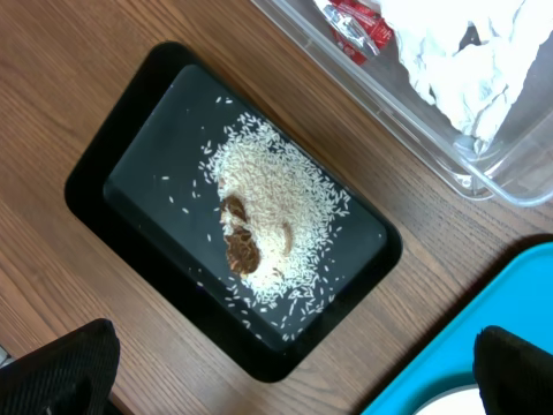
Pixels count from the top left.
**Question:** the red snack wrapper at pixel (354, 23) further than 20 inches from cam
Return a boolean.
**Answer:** false

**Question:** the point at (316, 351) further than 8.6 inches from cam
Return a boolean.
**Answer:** true

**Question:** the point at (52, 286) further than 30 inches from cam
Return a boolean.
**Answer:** false

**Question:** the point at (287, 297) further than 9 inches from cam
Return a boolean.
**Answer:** true

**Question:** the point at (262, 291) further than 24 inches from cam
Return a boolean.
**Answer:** false

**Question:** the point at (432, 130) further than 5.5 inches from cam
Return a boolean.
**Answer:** true

